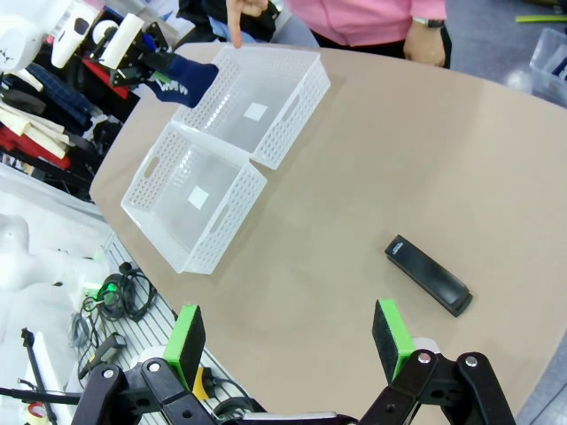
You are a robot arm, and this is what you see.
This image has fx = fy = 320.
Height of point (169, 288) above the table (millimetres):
0
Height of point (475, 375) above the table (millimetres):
299
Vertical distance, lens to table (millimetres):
408
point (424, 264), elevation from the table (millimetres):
37
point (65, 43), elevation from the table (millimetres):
377
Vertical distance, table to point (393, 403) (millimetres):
317
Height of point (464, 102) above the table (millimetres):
0
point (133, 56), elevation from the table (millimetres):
266
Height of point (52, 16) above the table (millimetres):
420
